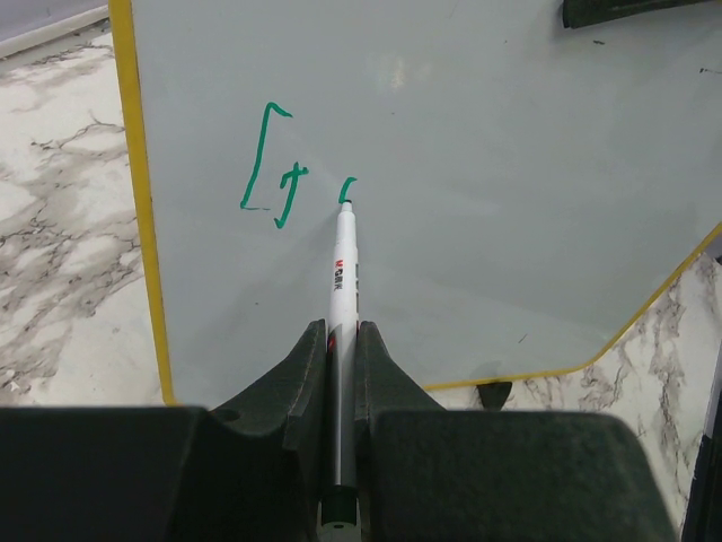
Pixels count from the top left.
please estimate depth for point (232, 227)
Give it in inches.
7.6 inches or so.
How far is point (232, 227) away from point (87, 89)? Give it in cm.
It's about 32.5 centimeters.
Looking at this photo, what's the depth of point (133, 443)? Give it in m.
Estimated at 0.033 meters.
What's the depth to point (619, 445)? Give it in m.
Its depth is about 0.034 meters.
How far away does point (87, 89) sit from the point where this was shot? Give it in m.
Roughly 0.402 meters.
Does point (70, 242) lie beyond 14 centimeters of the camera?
Yes
